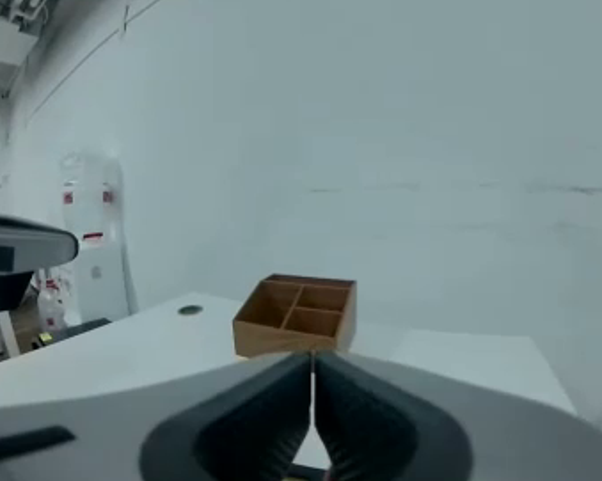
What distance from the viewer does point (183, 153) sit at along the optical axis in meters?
1.034

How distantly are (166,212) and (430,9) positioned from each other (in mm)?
1255

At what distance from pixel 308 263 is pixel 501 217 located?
57.6cm

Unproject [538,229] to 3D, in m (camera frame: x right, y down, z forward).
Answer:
(0.614, -0.017, 0.554)

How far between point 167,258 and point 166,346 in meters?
0.745

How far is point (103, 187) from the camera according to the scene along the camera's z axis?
1.226 m

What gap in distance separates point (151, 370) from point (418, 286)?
0.668m

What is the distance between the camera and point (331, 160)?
0.774 meters

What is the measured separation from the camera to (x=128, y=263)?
1321 millimetres

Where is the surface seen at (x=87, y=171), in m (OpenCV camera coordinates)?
(-1.098, -0.336, 1.139)

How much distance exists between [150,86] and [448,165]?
4.441ft

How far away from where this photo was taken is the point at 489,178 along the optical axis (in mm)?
594

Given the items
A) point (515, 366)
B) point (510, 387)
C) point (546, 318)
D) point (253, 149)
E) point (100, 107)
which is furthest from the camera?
point (100, 107)

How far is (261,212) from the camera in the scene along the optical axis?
0.904 metres

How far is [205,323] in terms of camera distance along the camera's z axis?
60.8 centimetres

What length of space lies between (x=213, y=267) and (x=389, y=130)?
2.630 ft

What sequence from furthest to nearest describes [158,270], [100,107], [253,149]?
[100,107], [158,270], [253,149]

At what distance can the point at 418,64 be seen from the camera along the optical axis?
2.034ft

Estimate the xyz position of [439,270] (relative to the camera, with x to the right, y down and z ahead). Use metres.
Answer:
(0.378, 0.087, 0.684)

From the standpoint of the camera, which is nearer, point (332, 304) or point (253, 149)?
point (332, 304)

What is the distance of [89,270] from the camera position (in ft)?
3.786

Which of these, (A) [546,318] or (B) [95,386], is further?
(A) [546,318]

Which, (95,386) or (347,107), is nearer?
(95,386)
